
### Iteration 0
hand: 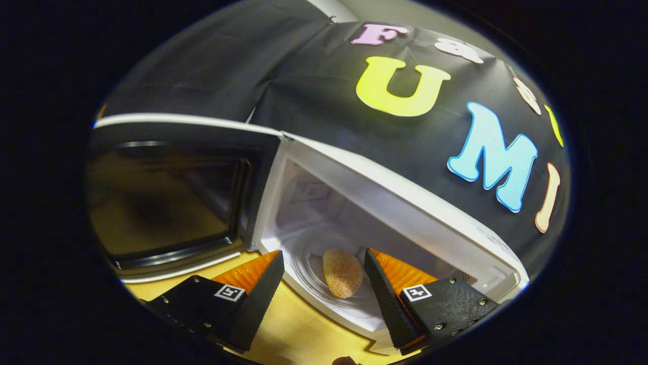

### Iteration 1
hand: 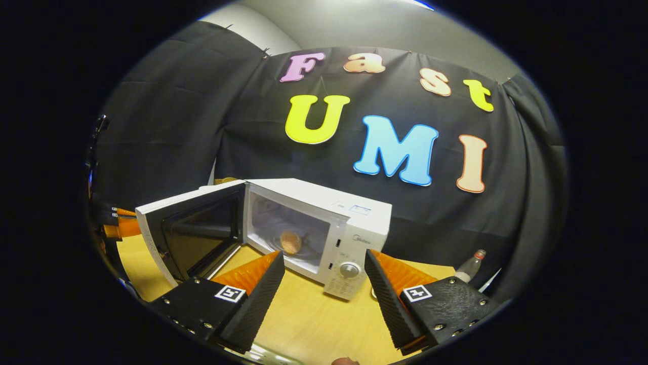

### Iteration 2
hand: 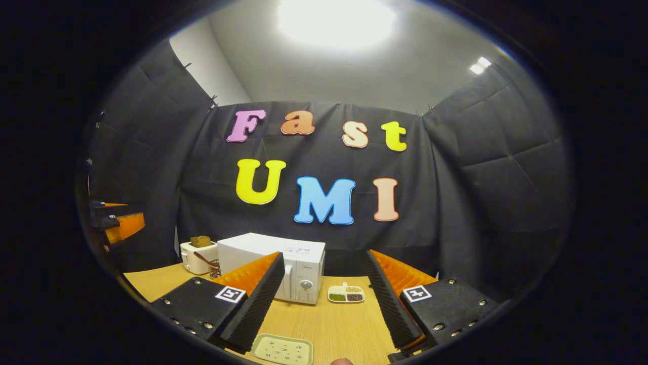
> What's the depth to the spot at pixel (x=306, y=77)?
1869 millimetres.
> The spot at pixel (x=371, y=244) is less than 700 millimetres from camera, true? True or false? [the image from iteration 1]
True.
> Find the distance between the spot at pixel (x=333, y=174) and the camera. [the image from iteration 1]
741 millimetres.
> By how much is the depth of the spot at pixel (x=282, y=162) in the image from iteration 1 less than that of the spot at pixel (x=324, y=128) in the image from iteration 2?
241 millimetres.
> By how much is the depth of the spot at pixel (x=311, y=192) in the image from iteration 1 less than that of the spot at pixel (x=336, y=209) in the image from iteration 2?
465 millimetres.
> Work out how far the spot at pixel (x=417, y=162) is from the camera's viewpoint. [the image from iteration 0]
435 millimetres.
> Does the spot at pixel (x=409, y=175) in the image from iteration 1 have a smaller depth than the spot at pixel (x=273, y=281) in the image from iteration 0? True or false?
False.
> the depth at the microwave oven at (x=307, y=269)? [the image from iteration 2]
472 millimetres.
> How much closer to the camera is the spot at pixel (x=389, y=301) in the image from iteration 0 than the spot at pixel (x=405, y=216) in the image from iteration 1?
567 millimetres.
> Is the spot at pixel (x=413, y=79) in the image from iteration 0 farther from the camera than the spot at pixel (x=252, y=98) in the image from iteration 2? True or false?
False.
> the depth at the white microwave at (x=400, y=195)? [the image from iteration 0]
115 millimetres.
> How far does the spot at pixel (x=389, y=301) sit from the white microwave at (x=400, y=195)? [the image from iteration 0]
87 millimetres.
